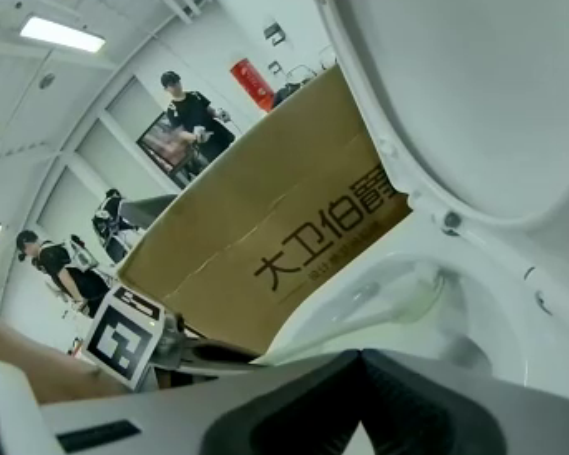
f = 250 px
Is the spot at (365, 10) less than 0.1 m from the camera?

Nope.

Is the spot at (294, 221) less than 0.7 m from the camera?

Yep.

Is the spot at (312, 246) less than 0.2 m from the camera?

Nope.

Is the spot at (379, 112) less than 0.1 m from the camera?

Nope.

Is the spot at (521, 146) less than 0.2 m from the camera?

Yep.

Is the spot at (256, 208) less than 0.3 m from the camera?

Nope.

